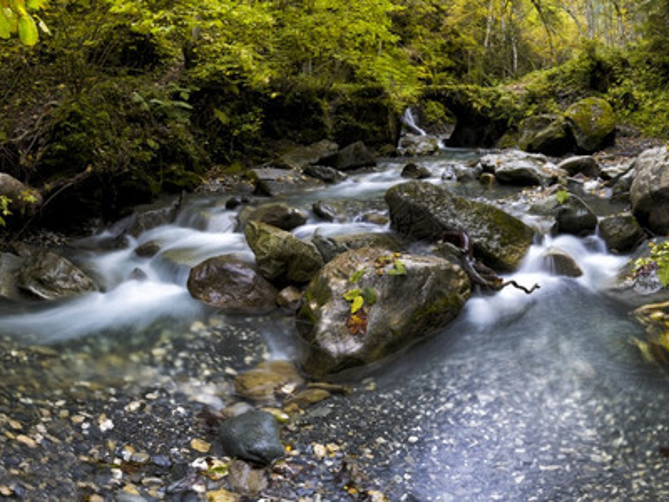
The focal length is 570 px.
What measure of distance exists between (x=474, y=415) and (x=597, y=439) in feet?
3.09

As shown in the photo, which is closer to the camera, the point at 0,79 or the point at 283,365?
the point at 283,365

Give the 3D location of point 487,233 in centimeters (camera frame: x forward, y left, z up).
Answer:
(740, -203, 23)

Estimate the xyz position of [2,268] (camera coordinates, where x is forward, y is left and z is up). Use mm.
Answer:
(6712, 3631, -193)

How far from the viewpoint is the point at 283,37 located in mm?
11652

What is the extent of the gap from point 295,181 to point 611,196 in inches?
243

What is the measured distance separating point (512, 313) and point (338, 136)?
32.3ft

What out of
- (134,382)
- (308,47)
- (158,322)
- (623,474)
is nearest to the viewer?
(623,474)

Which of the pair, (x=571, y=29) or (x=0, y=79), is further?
(x=571, y=29)

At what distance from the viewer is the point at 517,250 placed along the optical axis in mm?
7364

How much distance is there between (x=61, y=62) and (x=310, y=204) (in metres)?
4.16

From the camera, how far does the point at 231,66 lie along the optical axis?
33.7 ft

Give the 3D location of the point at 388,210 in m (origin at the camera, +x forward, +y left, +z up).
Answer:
(8.79, -0.85, 0.63)

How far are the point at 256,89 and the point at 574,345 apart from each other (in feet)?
31.2

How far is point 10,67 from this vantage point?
26.3ft

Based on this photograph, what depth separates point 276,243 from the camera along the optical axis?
22.3ft

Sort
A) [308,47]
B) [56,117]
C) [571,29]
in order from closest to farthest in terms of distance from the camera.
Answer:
[56,117], [308,47], [571,29]

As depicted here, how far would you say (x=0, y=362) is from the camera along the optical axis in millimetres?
4840

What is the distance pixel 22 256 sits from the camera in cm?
726

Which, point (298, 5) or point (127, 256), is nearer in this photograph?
point (127, 256)

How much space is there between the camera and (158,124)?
963 cm

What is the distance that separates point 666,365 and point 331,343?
9.93 feet

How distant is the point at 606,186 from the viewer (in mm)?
10424
